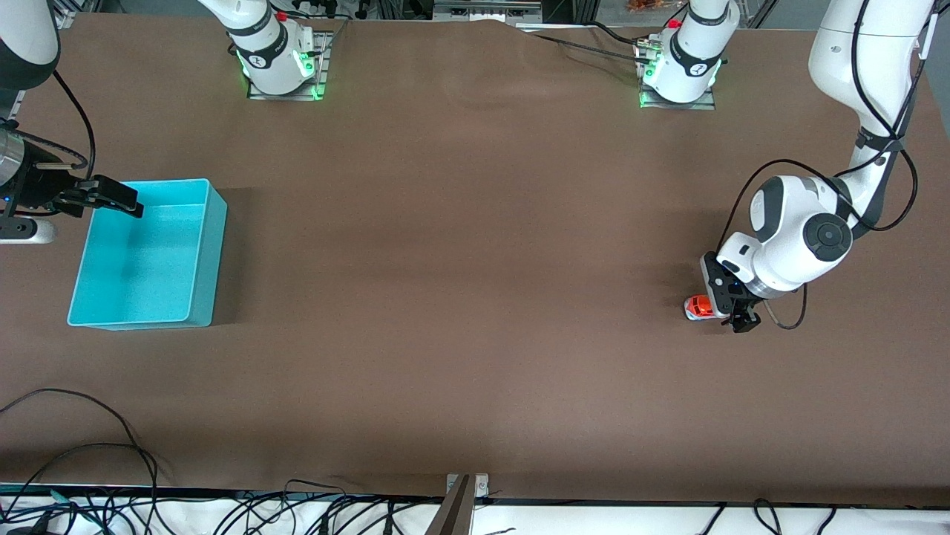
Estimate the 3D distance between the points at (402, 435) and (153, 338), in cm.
58.8
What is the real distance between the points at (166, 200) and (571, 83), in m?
1.03
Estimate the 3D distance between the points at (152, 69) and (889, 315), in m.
1.90
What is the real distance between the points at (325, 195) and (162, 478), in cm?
67.9
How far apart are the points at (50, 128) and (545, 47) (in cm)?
128.7
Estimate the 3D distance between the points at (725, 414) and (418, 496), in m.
0.65
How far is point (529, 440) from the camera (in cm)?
98.8
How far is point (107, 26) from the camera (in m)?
1.34
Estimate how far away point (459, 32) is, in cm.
130.6
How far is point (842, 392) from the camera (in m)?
1.02
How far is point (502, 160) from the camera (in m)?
1.19
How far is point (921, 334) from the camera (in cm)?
106.2
